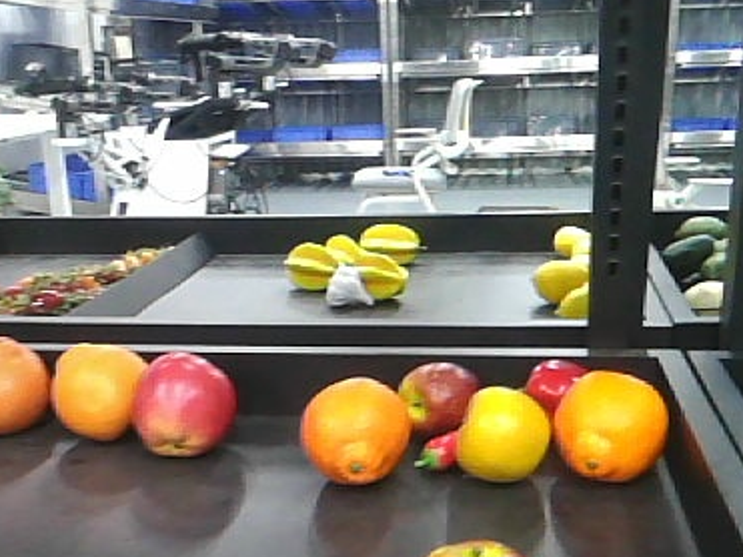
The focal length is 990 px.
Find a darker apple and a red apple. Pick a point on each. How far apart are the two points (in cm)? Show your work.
Darker apple: at (435, 391), depth: about 90.5 cm
Red apple: at (187, 401), depth: about 88.7 cm
Difference across the image: about 22.4 cm
Depth difference = 90.5 - 88.7 = 1.8 cm
Distance = sqrt(difference across the image^2 + depth difference^2) = sqrt(22.4^2 + 1.8^2) = 22.5 cm
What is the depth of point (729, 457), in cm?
71.4
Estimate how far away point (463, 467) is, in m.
0.838
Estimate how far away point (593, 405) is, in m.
0.810
